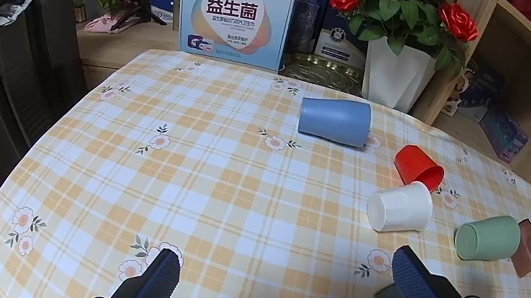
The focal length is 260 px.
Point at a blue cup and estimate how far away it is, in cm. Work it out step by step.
Location: (344, 121)
Opposite edges: (299, 115), (370, 126)
Apparent size = sqrt((370 - 299)^2 + (126 - 115)^2) = 72 px
True size: about 10.5 cm
Distance from the camera = focal length * true size / apparent size = 260 * 10.5 / 72 = 37.9 cm
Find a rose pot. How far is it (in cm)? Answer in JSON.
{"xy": [393, 81], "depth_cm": 48.3}
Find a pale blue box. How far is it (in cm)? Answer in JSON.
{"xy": [234, 12], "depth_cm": 50.9}
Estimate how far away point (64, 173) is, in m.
0.266
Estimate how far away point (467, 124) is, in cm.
70.1
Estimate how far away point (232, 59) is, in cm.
59.7
